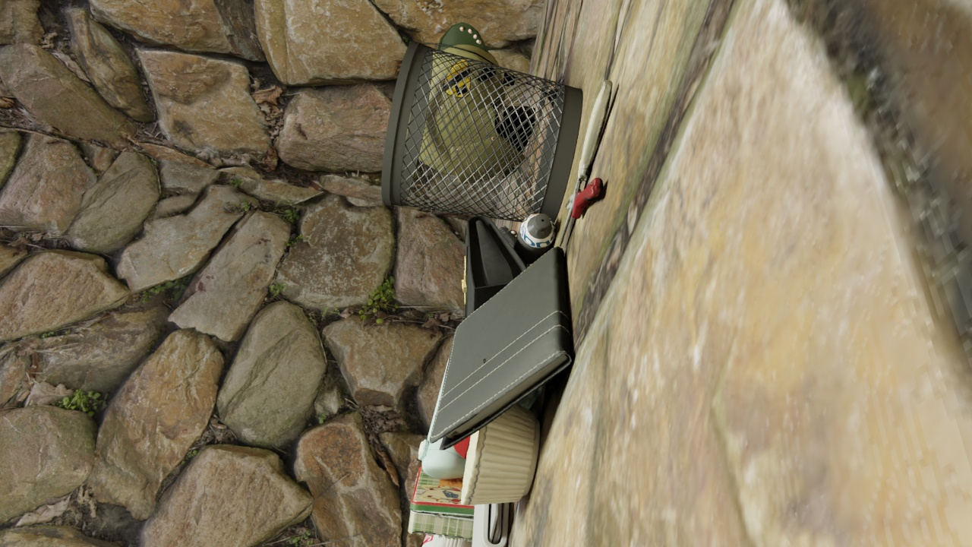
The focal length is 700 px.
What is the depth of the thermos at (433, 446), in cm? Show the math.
Opposite edges: (435, 403), (462, 477)
True size parallel to the image plane ≈ 11.9 cm
Size in pixels = sqrt((462 - 435)^2 + (477 - 403)^2) = 79 px
Distance = focal length * true size / size in pixels = 700 * 11.9 / 79 = 105.4 cm
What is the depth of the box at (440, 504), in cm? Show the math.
Opposite edges: (410, 500), (473, 508)
True size parallel to the image plane ≈ 9.2 cm
Size in pixels = sqrt((473 - 410)^2 + (508 - 500)^2) = 64 px
Distance = focal length * true size / size in pixels = 700 * 9.2 / 64 = 100.6 cm
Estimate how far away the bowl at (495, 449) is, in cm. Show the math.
Opposite edges: (514, 405), (514, 503)
True size parallel to the image plane ≈ 9.9 cm
Size in pixels = 503 - 405 = 98 px
Distance = focal length * true size / size in pixels = 700 * 9.9 / 98 = 70.7 cm
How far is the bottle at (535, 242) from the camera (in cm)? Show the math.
Opposite edges: (515, 250), (552, 221)
True size parallel to the image plane ≈ 6.0 cm
Size in pixels = sqrt((552 - 515)^2 + (250 - 221)^2) = 47 px
Distance = focal length * true size / size in pixels = 700 * 6.0 / 47 = 89.4 cm
